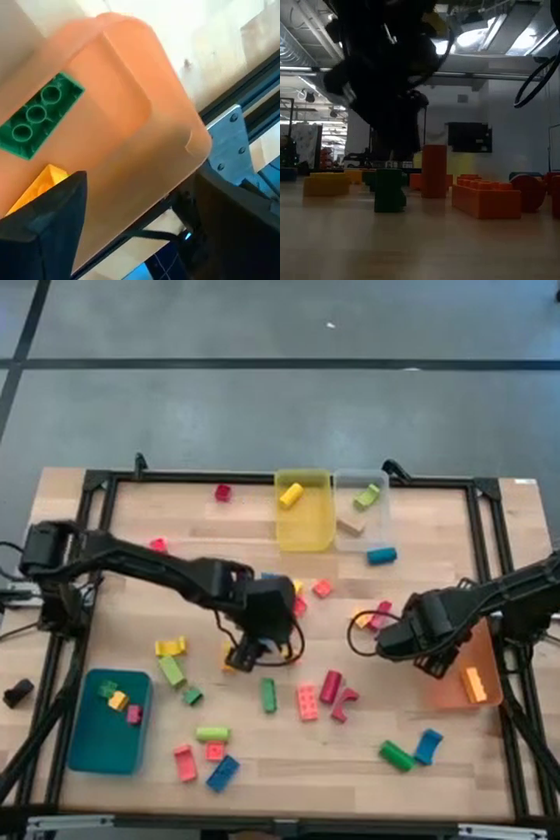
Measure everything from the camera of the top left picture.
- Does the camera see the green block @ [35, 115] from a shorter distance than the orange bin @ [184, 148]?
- yes
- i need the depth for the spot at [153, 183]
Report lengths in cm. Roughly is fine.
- It's about 22 cm away.
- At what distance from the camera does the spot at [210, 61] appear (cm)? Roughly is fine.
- Looks like 23 cm.
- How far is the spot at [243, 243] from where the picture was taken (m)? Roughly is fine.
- Roughly 0.08 m from the viewpoint.
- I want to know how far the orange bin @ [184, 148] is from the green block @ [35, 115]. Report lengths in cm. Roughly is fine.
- Roughly 13 cm in a straight line.
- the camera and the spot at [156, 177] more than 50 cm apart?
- no
